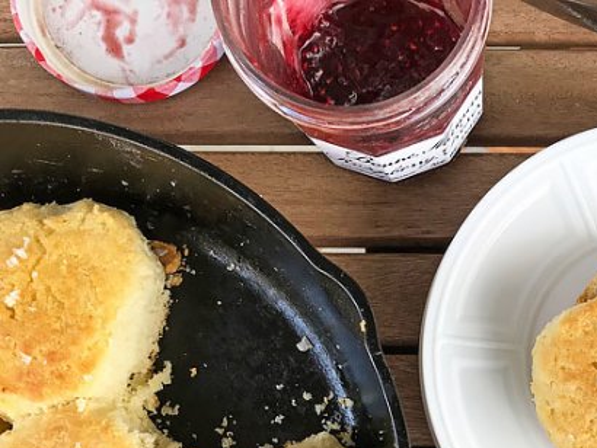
Depth estimate for the jar label @ [417, 150], please.
(a) 98.7 centimeters (b) 50.8 centimeters
=> b
